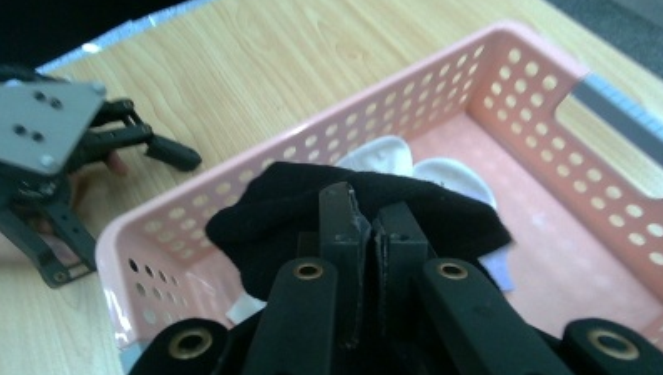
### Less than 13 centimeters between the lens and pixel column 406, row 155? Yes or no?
no

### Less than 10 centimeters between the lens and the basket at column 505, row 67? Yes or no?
no

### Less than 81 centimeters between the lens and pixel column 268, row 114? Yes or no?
yes

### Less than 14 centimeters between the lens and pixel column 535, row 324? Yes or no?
no

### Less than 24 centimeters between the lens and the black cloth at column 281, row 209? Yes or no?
yes

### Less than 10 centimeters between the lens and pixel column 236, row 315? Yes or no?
no

